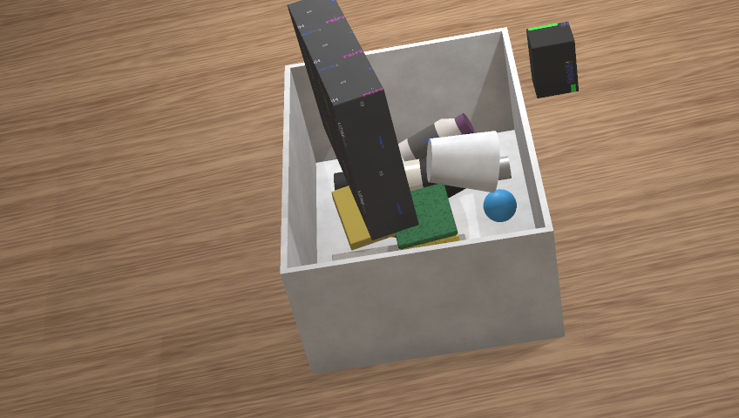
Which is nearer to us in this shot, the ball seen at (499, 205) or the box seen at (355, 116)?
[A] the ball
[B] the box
B
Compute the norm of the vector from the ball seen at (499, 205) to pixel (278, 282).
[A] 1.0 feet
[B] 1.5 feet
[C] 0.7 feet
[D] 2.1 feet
A
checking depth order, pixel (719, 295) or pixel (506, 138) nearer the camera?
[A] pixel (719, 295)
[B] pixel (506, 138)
A
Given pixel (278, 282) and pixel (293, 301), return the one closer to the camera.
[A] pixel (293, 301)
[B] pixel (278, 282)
A
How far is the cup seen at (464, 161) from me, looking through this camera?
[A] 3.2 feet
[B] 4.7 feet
B
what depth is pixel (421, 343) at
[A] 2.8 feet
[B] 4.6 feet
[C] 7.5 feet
B
